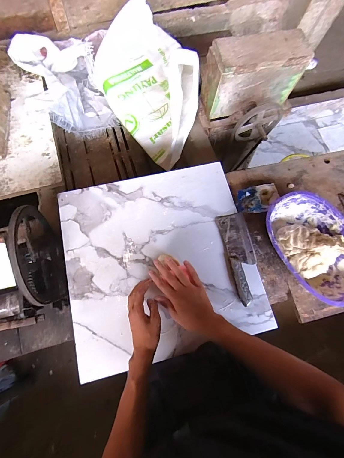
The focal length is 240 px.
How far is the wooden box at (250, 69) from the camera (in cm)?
91.9
